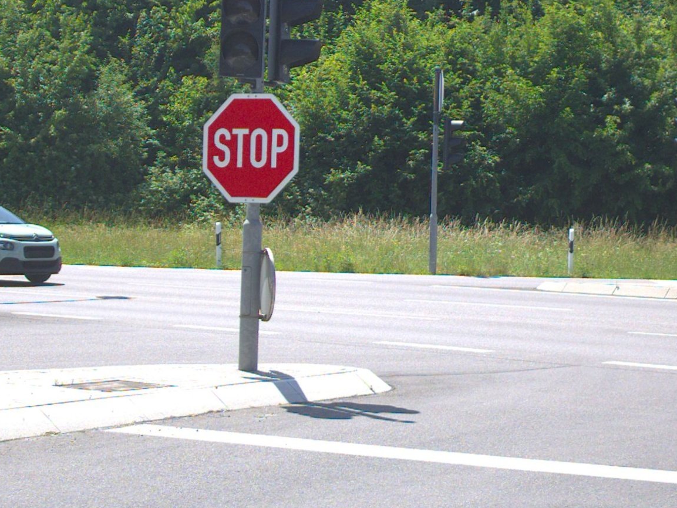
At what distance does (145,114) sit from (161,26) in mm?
3653

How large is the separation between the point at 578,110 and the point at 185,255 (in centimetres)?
1843

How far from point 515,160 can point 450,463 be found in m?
47.4

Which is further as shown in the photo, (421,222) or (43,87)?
(43,87)

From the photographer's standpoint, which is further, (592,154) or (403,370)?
(592,154)

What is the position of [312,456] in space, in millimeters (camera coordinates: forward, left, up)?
(12545, 164, -1253)

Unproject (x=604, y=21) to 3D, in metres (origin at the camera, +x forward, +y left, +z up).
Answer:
(59.79, -7.91, 6.87)

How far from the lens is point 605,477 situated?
11820 mm

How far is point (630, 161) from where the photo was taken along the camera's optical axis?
192 feet

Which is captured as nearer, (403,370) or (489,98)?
(403,370)

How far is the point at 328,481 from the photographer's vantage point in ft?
37.7

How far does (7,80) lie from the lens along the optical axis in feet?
205

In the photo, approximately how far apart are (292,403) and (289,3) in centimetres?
5379

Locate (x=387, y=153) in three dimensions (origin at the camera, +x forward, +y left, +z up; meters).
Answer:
(58.76, -1.43, 2.91)

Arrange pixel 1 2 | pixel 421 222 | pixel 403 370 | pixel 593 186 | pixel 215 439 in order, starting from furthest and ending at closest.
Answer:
1. pixel 1 2
2. pixel 593 186
3. pixel 421 222
4. pixel 403 370
5. pixel 215 439

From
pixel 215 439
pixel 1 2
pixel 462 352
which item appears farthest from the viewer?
pixel 1 2

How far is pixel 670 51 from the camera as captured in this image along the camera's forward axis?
5989cm

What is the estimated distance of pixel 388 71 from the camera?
6134cm

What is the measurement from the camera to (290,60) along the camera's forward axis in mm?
67972

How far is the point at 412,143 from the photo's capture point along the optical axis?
5913 cm

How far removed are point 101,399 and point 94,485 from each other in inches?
124

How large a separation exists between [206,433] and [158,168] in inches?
1952

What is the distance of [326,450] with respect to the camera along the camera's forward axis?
12.8m
